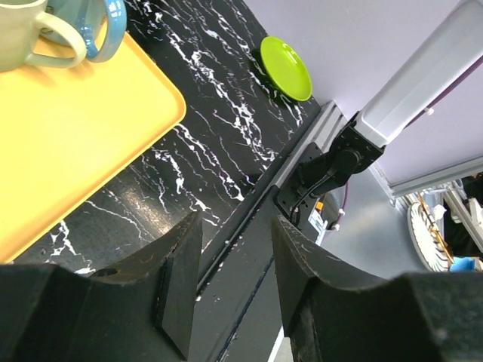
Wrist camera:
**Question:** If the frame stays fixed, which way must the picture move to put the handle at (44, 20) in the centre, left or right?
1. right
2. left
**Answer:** 1

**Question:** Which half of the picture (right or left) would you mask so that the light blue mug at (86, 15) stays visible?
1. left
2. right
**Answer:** 2

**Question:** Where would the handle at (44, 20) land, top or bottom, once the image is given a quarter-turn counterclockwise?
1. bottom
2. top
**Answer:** 1

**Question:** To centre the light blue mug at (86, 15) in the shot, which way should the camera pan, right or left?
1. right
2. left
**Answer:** 2

